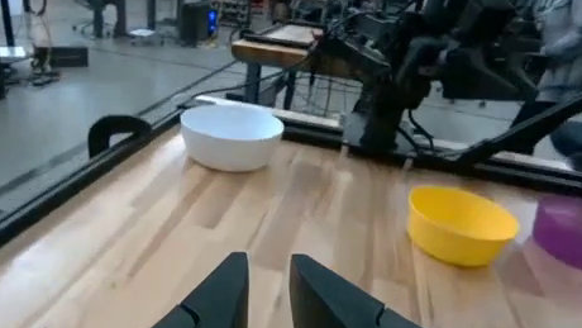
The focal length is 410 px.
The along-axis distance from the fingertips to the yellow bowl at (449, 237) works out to 31 centimeters.
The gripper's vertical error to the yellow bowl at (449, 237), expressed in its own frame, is 12 centimeters down.
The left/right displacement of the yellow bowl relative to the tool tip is 22 centimeters right.
